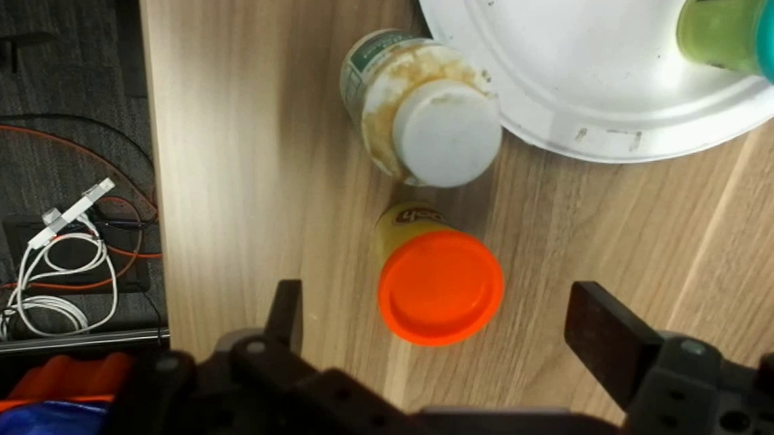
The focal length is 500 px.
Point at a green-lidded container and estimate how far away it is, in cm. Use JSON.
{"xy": [727, 14], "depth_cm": 18.7}
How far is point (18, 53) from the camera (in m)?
0.366
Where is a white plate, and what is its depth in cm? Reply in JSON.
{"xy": [609, 102], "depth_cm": 22.3}
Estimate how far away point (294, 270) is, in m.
0.249
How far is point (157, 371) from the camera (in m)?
0.103
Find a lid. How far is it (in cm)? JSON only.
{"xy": [441, 278], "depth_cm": 19.8}
